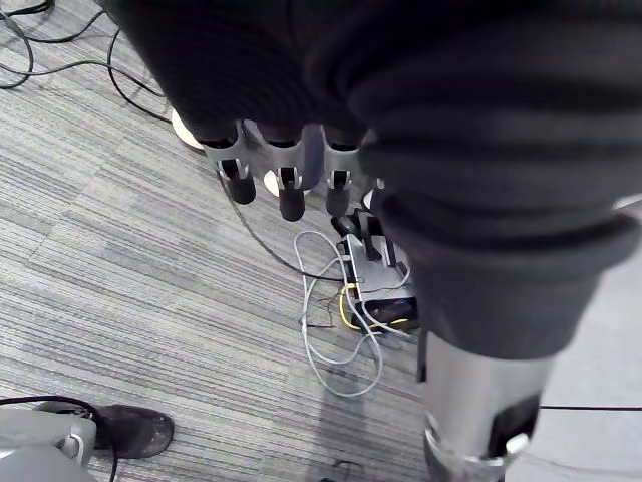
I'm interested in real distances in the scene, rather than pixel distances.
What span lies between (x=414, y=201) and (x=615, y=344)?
0.81 metres

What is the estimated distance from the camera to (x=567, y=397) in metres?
0.65

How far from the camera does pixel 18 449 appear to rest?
0.23 m

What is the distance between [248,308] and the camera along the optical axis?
0.62 meters

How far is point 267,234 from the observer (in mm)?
711

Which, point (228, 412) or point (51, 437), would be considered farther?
point (228, 412)

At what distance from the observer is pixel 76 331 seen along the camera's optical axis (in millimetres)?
496

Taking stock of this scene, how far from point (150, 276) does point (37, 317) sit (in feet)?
0.56

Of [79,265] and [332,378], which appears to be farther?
[332,378]

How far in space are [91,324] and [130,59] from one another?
0.62 metres

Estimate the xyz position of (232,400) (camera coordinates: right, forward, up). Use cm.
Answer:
(-17.6, 54.9, -26.6)

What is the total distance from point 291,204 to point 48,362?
0.54 metres

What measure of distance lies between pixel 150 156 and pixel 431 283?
2.501ft

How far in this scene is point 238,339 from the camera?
1.940ft

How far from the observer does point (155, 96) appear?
2.353ft

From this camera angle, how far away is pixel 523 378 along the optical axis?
74 millimetres

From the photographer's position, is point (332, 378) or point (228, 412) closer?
point (228, 412)

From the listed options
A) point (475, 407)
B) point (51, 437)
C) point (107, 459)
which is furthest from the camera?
point (107, 459)

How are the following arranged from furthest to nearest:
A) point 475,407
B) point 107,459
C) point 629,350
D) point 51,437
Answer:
point 629,350 > point 107,459 > point 51,437 > point 475,407

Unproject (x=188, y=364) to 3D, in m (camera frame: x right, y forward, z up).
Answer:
(-0.251, 0.539, -0.197)

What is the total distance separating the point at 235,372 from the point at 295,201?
0.48m

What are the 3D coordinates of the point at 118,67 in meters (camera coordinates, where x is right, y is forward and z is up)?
(-0.490, 0.698, 0.432)

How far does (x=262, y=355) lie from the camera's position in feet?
1.97
